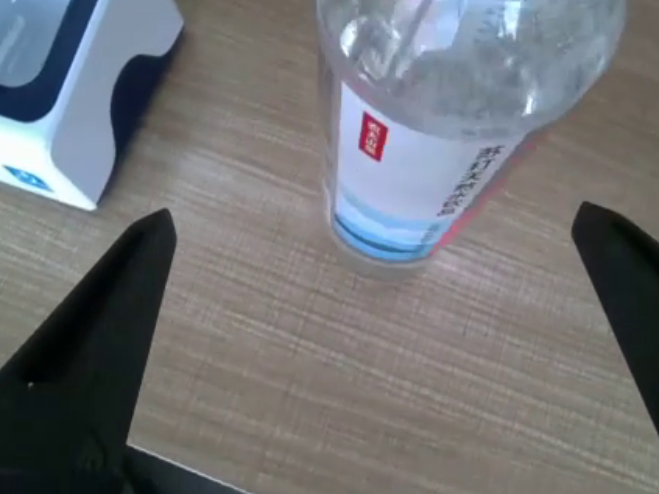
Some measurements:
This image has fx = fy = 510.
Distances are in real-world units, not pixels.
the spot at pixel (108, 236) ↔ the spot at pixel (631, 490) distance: 277 mm
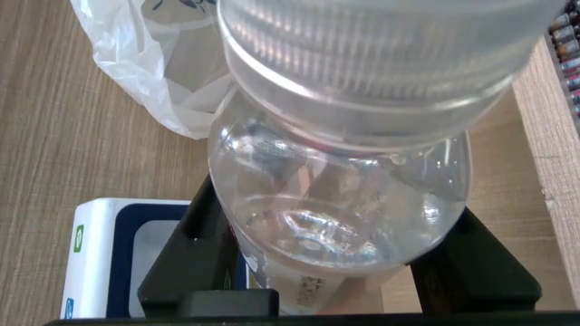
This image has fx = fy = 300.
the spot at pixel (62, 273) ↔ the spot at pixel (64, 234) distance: 28 mm
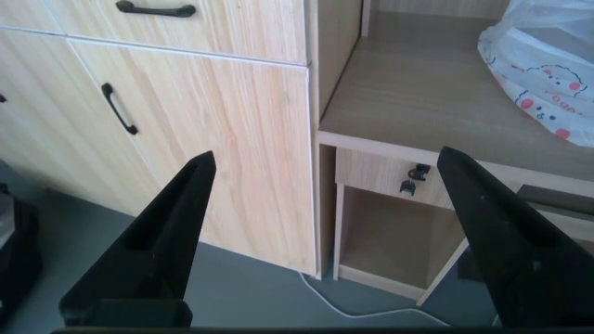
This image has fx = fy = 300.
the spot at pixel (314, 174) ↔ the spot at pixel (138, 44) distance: 352 mm
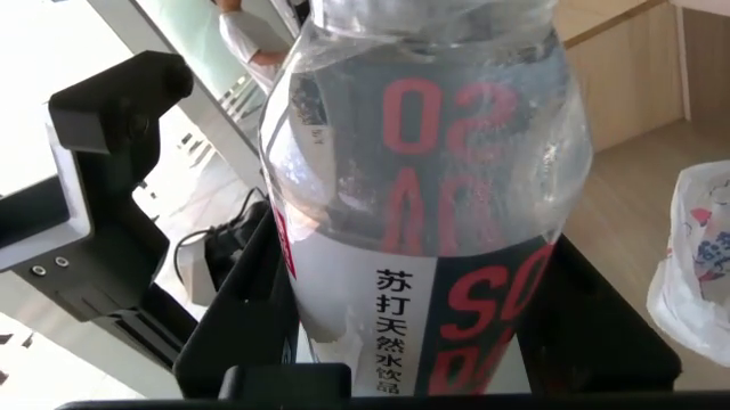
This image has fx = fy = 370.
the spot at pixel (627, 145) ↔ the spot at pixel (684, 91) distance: 127 mm
